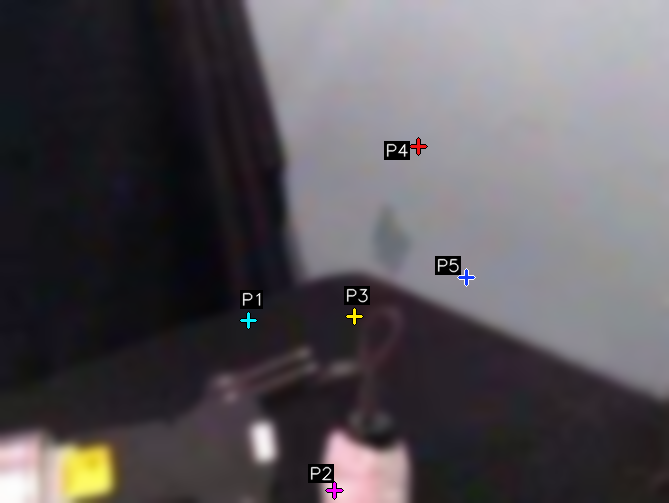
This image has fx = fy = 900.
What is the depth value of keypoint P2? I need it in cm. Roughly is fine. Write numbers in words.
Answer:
Thirteen centimetres
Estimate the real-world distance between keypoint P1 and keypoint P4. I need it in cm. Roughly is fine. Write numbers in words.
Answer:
Twenty-four centimetres
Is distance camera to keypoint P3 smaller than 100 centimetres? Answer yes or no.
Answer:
Yes
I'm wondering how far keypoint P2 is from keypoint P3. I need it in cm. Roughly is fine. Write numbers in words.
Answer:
Sixty-nine centimetres
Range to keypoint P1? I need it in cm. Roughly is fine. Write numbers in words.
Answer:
Eighty-six centimetres
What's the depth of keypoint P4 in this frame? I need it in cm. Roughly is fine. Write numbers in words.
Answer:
Seventy-eight centimetres
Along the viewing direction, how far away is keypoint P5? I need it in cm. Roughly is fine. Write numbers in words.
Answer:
Seventy-eight centimetres
